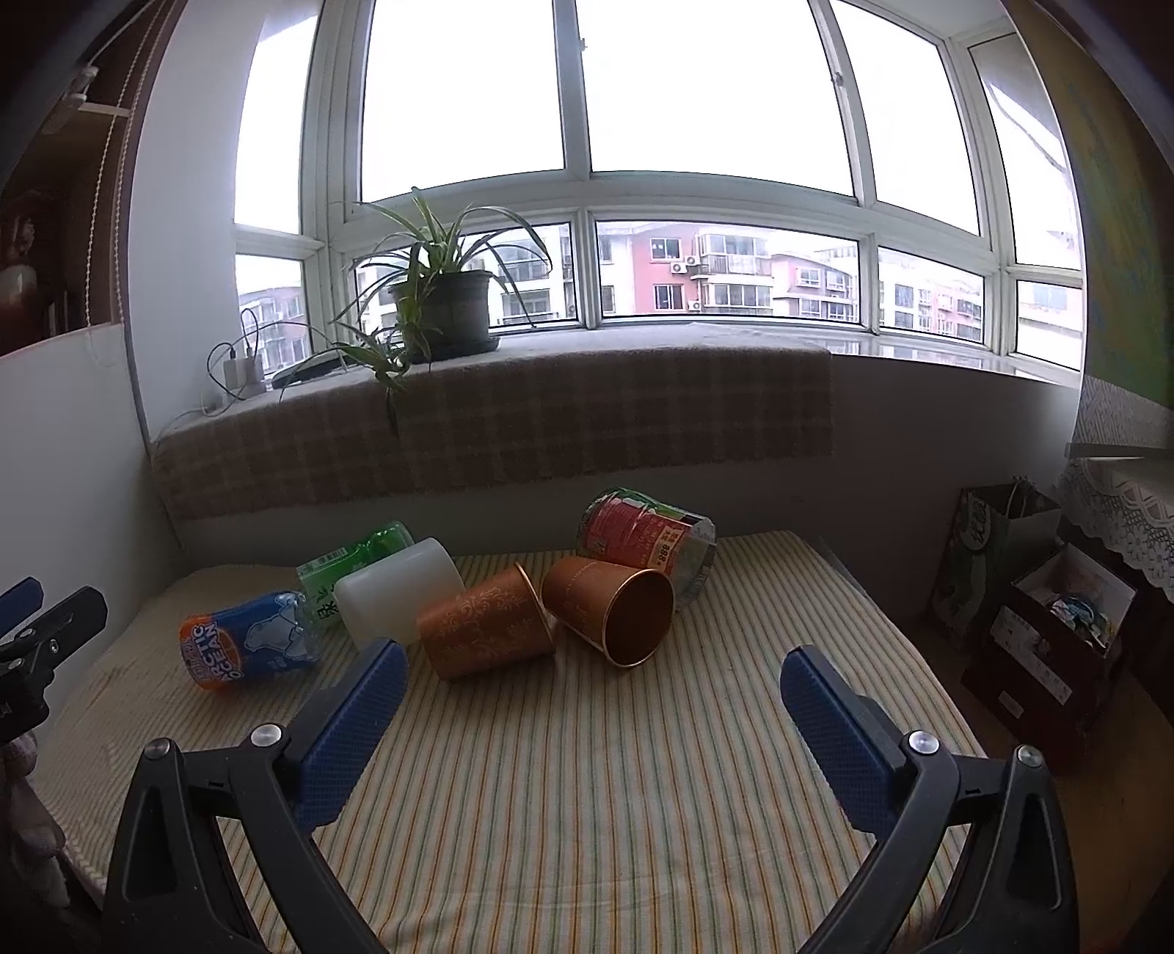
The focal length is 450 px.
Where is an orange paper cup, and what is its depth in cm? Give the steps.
Location: (495, 624)
Opposite edges: (467, 591), (499, 666)
Size in pixels = √((499 - 467)² + (666 - 591)²) = 82 px
Real size ≈ 5.6 cm
Distance = focal length · real size / size in pixels = 450 · 5.6 / 82 = 30.7 cm
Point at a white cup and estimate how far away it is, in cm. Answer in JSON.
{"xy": [381, 597], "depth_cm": 30.4}
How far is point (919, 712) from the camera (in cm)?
22.7
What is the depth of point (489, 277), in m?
0.56
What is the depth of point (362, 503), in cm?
48.9
